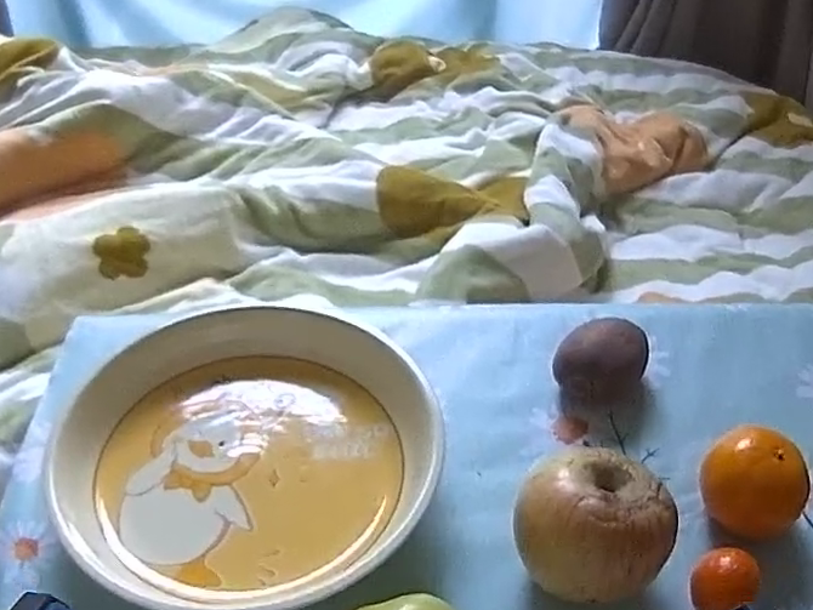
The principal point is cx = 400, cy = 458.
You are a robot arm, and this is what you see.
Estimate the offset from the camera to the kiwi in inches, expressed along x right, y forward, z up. (4.4, 16.0, 0.6)
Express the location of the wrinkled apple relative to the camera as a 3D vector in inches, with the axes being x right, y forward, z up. (3.2, 11.6, -2.2)
